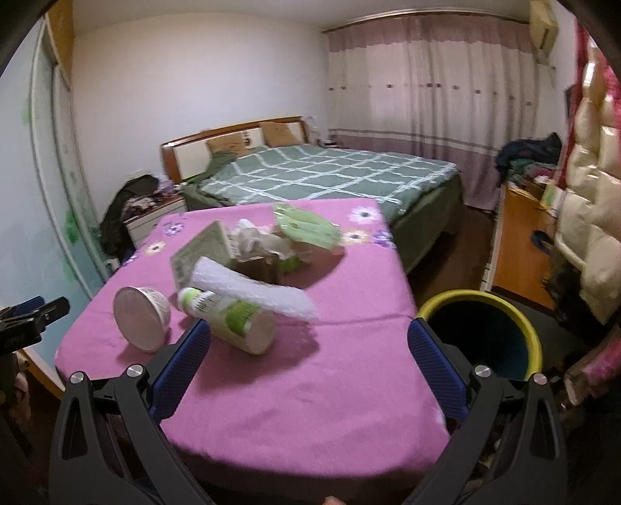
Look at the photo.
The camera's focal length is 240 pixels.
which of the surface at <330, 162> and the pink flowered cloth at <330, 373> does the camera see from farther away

surface at <330, 162>

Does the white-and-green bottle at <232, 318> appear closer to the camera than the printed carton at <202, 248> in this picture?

yes

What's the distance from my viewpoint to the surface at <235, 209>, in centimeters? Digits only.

61.9

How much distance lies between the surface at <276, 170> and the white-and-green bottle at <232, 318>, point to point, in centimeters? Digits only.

190.1

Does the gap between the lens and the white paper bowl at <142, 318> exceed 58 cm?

no

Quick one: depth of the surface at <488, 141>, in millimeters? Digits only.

1901

